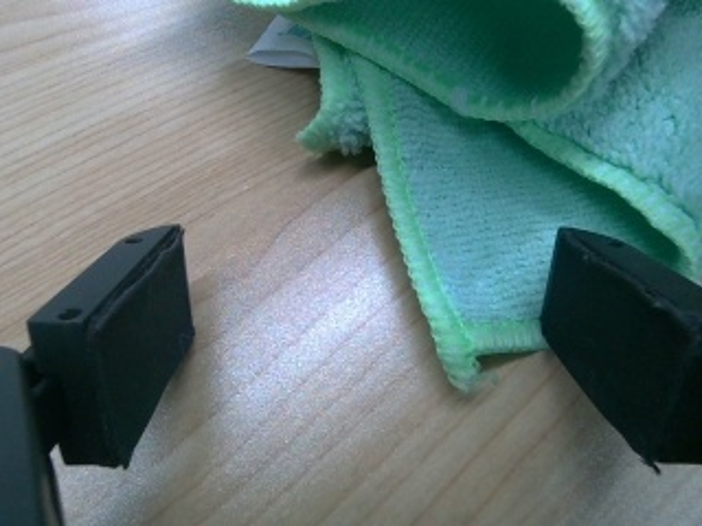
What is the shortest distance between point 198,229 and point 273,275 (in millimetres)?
22

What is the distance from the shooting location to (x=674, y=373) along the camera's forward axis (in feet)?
0.21

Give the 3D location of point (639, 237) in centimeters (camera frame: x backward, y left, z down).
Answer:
(-9.7, -5.8, -0.5)

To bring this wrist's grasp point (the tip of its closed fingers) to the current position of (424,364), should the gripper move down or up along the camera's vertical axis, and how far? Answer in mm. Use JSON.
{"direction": "down", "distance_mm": 19}

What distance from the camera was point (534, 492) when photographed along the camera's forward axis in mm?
91

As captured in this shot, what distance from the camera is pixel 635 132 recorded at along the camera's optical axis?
4.13 inches

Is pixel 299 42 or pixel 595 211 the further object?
pixel 299 42

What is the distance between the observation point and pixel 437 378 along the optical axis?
0.326ft

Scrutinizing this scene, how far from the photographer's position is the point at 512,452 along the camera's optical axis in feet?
0.31

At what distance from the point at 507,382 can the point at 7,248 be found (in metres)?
0.12

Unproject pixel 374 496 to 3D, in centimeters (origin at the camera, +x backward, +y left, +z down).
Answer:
(-8.9, -0.4, 4.4)

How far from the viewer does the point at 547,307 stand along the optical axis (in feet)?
0.30

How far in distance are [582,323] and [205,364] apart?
0.07m

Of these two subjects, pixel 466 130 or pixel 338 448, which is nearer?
pixel 338 448

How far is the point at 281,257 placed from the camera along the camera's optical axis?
0.11 m

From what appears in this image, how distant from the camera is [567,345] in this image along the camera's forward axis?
0.09 meters

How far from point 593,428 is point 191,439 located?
8.0cm

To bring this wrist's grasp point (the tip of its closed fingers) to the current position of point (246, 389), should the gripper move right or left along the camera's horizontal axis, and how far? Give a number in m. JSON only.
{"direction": "left", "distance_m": 0.028}

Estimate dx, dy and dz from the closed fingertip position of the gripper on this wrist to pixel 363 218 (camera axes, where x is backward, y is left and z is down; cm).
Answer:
(-0.3, 0.4, -1.3)

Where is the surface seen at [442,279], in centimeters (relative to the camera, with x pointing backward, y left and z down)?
(-10.3, -1.9, 0.4)

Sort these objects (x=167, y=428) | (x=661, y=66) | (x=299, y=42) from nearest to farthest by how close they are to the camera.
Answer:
(x=167, y=428) < (x=661, y=66) < (x=299, y=42)

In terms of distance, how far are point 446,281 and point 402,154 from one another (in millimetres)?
31

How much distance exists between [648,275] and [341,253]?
0.199 ft

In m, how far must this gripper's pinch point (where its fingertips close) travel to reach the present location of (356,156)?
0.03

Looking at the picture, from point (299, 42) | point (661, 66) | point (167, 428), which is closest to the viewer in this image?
point (167, 428)

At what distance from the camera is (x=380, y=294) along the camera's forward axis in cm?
10.7

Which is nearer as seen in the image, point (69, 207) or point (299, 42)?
point (69, 207)
